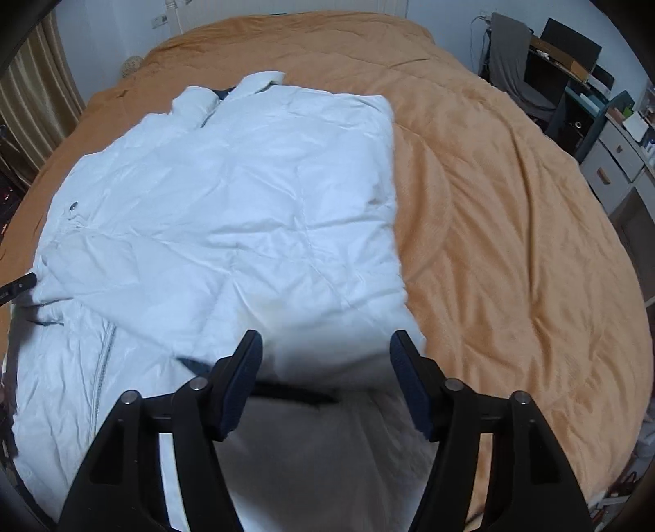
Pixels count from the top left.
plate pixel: plate not visible
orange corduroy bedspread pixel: x=511, y=196
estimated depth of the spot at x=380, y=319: 15cm
